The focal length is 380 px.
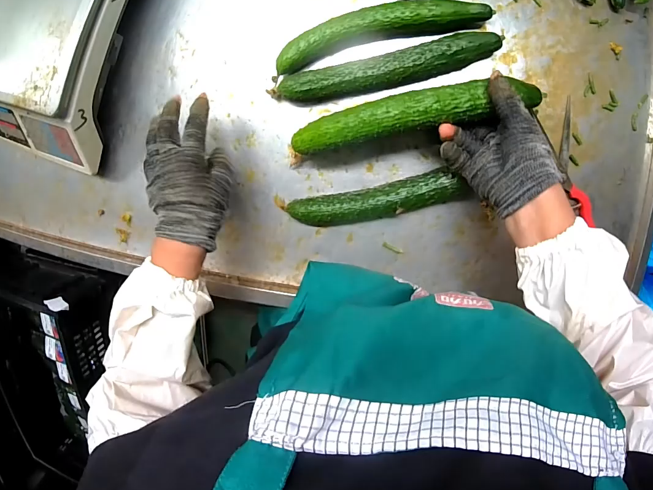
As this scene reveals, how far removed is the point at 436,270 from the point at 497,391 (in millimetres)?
259

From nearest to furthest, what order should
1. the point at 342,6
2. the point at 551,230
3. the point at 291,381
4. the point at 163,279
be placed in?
the point at 291,381 → the point at 551,230 → the point at 163,279 → the point at 342,6

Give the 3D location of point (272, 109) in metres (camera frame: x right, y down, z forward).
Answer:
(-0.063, -0.151, 0.403)

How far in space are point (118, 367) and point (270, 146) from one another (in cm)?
28.2

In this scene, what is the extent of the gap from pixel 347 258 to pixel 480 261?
0.158 meters

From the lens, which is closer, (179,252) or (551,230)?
(551,230)

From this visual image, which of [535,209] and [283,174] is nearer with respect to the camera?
[535,209]

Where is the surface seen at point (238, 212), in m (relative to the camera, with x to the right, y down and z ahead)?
(-0.103, -0.037, 0.433)

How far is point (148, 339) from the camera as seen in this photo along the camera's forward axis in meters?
0.311

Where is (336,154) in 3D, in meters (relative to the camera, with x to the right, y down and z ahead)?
(0.011, -0.099, 0.407)

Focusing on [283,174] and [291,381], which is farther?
[283,174]

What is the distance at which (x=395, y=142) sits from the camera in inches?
15.58

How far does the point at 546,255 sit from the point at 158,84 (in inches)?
18.27

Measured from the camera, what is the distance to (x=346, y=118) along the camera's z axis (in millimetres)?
320

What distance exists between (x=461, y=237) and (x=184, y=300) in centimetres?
30.4

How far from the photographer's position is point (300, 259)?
438 millimetres

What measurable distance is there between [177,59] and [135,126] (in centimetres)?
10.1

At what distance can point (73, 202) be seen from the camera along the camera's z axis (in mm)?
459

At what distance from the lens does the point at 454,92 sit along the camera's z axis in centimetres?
29.5

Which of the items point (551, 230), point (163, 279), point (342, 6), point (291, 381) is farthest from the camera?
point (342, 6)

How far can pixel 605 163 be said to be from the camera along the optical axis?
36.9cm

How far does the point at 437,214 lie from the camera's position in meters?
0.414

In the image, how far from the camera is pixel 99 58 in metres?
0.333
